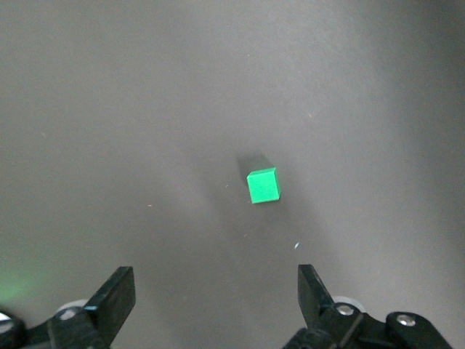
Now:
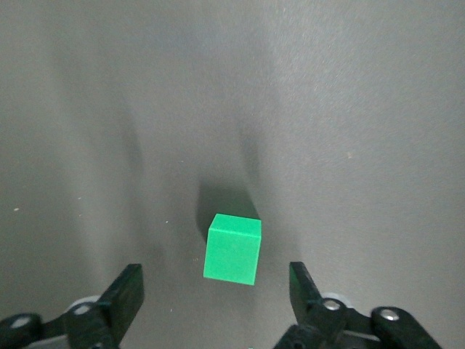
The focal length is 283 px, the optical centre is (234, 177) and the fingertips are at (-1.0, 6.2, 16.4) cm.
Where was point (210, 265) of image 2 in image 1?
[253, 195]
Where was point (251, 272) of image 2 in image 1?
[275, 192]
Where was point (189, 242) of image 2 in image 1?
[242, 192]
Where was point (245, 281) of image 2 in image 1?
[274, 197]
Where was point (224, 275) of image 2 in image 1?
[262, 199]
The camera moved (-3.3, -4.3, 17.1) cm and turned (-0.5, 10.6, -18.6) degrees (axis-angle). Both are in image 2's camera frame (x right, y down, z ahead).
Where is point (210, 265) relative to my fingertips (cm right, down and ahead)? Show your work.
Same point in image 1: (253, 195)
Lens distortion: small
Without the rotation = (253, 195) rotated by (0.5, -10.6, 18.6) degrees = (195, 189)
Shift in y = 189 − 265 = -76 px
Pixels from centre = 189 − 177 = 12 px
Depth = (focal length × move down − pixels from centre × move ahead) ÷ shift = (283 × (-4.3) − 12 × 17.1) ÷ (-76) = (-1216.9 − 205.2) ÷ (-76) = -1422.1 ÷ (-76) = 18.7 cm
Right of the camera = (x − centre x) × depth ÷ focal length = (210 − 234) × 18.7 ÷ 283 = -1.6 cm
Down from the camera = (y − centre y) × depth ÷ focal length = (265 − 177) × 18.7 ÷ 283 = 5.8 cm
Offset = (right, down, depth) − fingertips = (-1.6, 5.8, 18.7) − (-1.0, 6.2, 16.4) = (-0.6, -0.4, 2.3) cm
Between the fingers? no
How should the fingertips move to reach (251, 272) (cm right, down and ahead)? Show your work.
Same point in image 1: (275, 192)
Lens distortion: small
Without the rotation = (275, 192) rotated by (0.5, -10.6, 18.6) degrees = (217, 193)
Shift in y = 193 − 272 = -79 px
Pixels from centre = 193 − 177 = 16 px
Depth = (focal length × move down − pixels from centre × move ahead) ÷ shift = (283 × (-4.3) − 16 × 17.1) ÷ (-79) = (-1216.9 − 273.6) ÷ (-79) = -1490.5 ÷ (-79) = 18.9 cm
Right of the camera = (x − centre x) × depth ÷ focal length = (251 − 234) × 18.9 ÷ 283 = 1.1 cm
Down from the camera = (y − centre y) × depth ÷ focal length = (272 − 177) × 18.9 ÷ 283 = 6.3 cm
Offset = (right, down, depth) − fingertips = (1.1, 6.3, 18.9) − (-1.0, 6.2, 16.4) = (2.1, 0.1, 2.5) cm
Between the fingers? no
